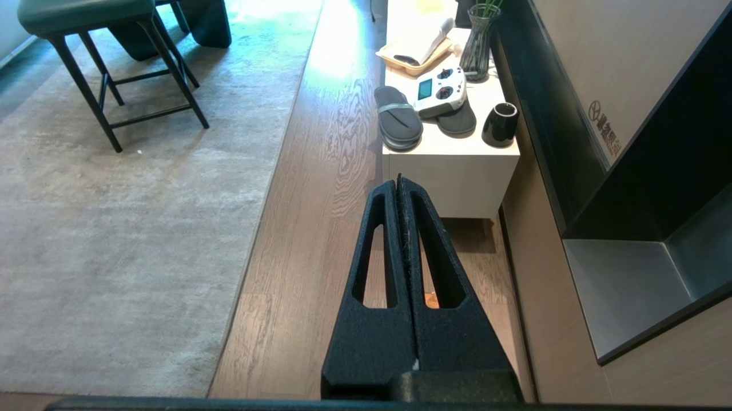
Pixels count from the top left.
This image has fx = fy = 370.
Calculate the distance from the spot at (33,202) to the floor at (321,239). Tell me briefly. About 1.22 m apart.
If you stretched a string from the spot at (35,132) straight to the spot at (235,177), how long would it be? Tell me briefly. 1.11 m
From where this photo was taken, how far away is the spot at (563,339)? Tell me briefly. 0.82 m or so.
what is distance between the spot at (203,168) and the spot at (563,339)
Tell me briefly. Straight line: 1.46 m.
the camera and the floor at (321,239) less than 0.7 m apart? No
